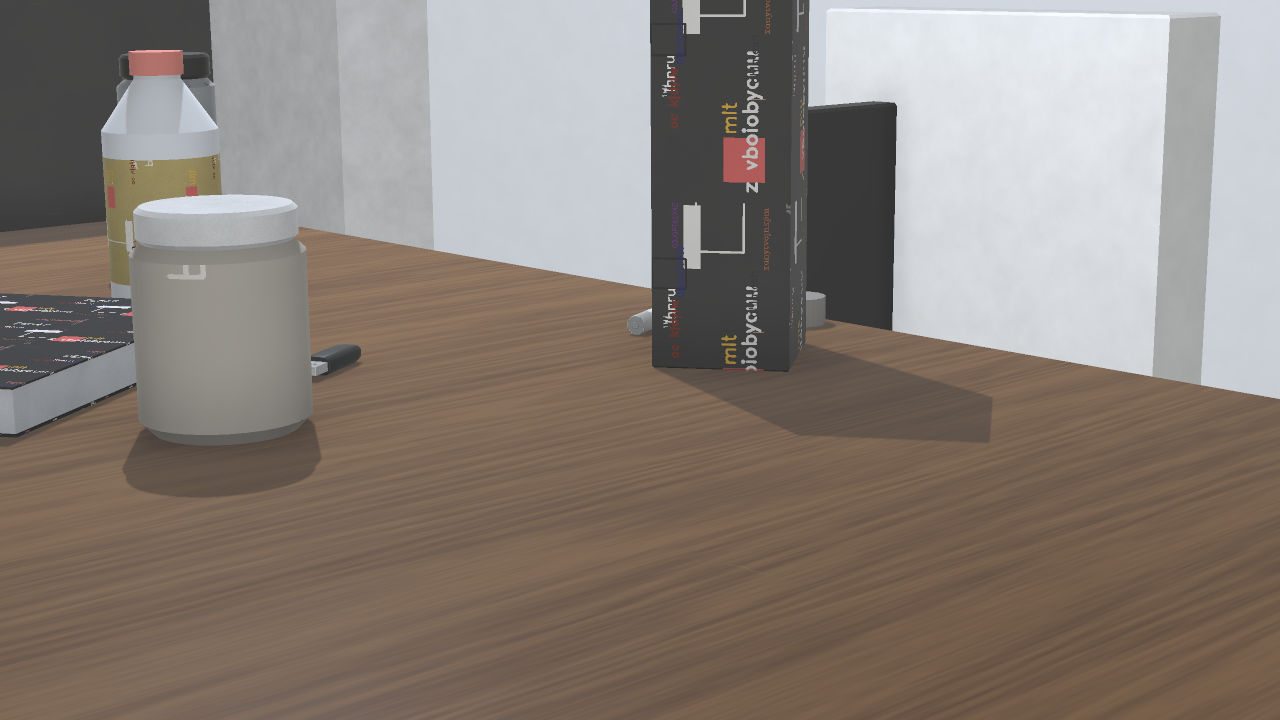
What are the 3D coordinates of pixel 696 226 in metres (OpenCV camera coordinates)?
(0.027, -0.064, 0.913)

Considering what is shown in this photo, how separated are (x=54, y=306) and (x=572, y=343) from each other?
0.267m

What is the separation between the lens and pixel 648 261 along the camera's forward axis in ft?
15.151

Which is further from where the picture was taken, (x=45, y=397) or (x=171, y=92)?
(x=171, y=92)

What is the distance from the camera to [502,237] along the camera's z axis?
4738 millimetres

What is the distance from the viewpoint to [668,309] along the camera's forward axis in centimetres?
92.4

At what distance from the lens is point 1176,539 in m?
0.653

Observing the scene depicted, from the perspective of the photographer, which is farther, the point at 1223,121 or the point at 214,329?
the point at 1223,121

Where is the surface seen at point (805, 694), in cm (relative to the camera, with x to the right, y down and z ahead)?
(4.5, 9.1, 51.8)

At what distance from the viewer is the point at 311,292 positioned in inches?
45.20

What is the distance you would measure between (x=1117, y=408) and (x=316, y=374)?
0.369 m

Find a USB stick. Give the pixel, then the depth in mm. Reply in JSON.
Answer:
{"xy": [334, 358], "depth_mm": 921}

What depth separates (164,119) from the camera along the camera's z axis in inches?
42.14

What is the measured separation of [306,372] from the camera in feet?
2.647

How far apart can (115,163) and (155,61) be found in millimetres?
62

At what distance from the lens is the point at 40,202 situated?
143.0cm

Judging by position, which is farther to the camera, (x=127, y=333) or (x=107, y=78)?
(x=107, y=78)

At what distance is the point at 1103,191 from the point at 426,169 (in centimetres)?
138.0
